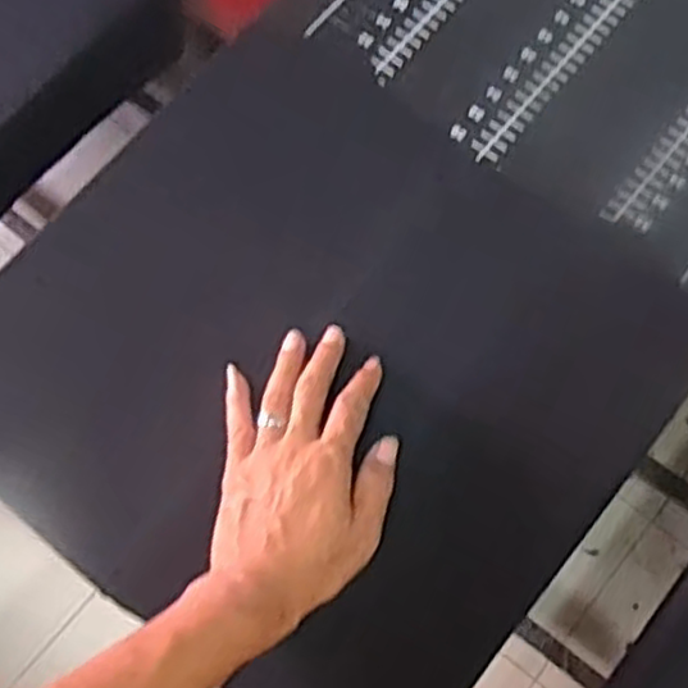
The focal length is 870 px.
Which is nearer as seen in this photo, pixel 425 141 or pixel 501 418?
pixel 501 418

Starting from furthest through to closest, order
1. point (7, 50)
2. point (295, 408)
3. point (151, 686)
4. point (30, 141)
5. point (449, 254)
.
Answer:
point (7, 50) → point (30, 141) → point (449, 254) → point (295, 408) → point (151, 686)

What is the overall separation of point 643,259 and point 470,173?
12.8 cm

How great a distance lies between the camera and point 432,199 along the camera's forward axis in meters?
0.585

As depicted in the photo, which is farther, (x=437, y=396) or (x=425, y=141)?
(x=425, y=141)

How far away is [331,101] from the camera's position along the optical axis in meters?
0.614

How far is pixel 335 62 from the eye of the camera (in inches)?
24.55

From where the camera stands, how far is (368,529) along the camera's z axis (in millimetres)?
485

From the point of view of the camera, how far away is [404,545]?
510mm

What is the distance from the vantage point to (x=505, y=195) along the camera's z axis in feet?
1.906

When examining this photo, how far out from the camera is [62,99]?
674mm

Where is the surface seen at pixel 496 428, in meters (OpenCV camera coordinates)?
(0.094, 0.052, 0.528)

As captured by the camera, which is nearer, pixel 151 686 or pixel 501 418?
pixel 151 686

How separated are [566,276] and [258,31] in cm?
27.6

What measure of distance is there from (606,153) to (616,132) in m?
0.018

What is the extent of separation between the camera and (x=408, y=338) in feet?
1.819

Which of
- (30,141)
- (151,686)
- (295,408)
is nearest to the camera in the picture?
(151,686)

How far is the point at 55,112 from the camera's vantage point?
0.677m

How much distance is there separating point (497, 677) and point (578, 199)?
2.726 ft

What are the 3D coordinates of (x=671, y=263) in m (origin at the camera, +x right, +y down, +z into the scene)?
(0.211, -0.052, 0.550)

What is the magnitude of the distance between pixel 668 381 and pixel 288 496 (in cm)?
24.7

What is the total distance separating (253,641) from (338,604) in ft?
0.215

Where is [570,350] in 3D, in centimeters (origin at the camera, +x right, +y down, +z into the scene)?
(14.3, 0.4, 53.8)
